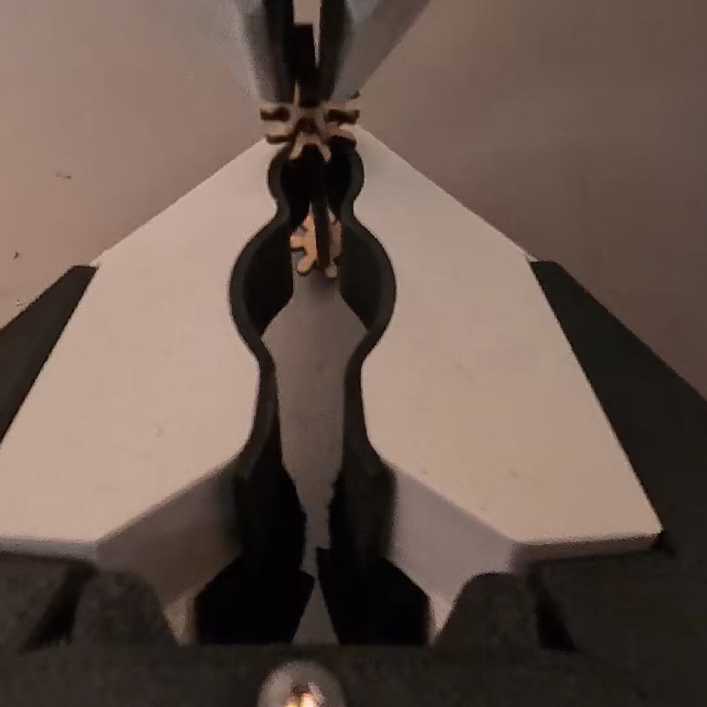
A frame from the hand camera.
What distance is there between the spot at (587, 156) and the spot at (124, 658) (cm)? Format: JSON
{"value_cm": 16.1}
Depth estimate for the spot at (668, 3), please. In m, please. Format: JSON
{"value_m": 0.195}
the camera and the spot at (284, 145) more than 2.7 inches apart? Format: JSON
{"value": true}
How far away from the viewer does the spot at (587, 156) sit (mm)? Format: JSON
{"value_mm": 181}
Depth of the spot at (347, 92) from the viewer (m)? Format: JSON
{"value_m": 0.099}
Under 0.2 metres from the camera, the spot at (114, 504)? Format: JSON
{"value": true}
